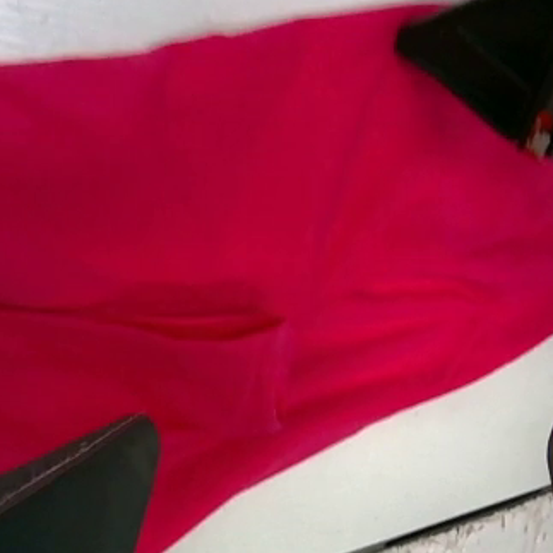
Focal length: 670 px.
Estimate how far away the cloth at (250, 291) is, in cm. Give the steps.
Physical size ≈ 19.4 cm
Edges: (221, 39), (271, 472)
Size in the image = √((271 − 221)² + (472 − 39)²) = 436 px
Depth = focal length × physical size ÷ size in the image = 670 × 19.4 ÷ 436 = 29.8 cm
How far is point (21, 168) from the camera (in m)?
0.22
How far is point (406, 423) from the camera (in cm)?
39.0
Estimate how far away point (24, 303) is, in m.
0.23
